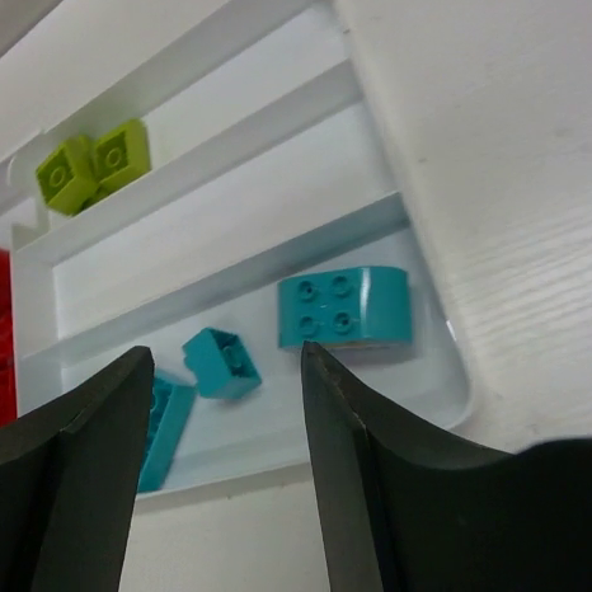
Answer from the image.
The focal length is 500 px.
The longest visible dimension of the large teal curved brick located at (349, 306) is six centimetres.
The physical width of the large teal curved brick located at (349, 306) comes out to three centimetres.
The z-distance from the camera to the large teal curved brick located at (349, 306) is twenty-one centimetres.
